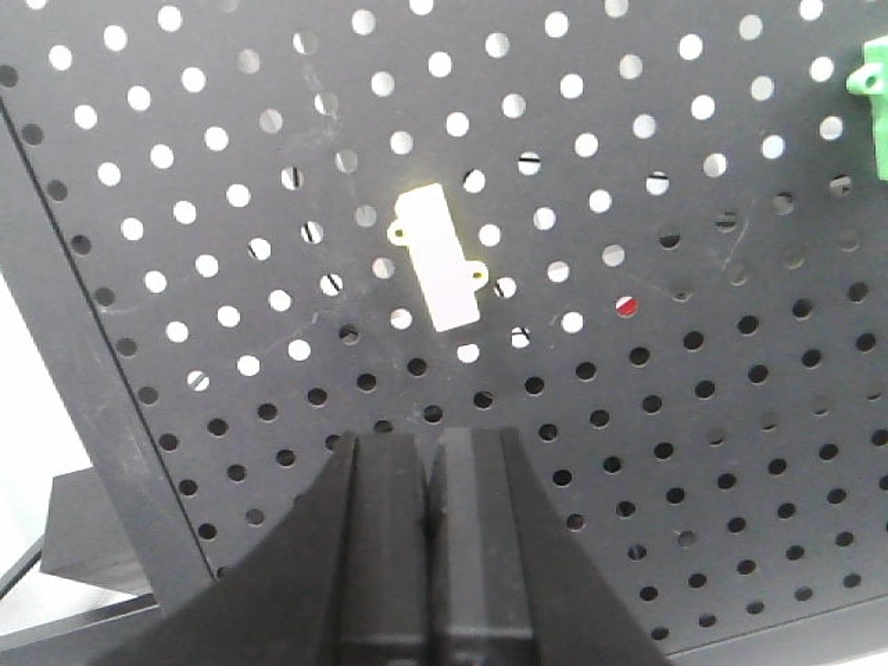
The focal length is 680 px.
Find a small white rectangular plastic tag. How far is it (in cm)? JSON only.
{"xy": [440, 261], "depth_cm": 17.8}
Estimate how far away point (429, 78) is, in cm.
17.8
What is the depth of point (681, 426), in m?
0.204
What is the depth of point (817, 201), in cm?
18.7
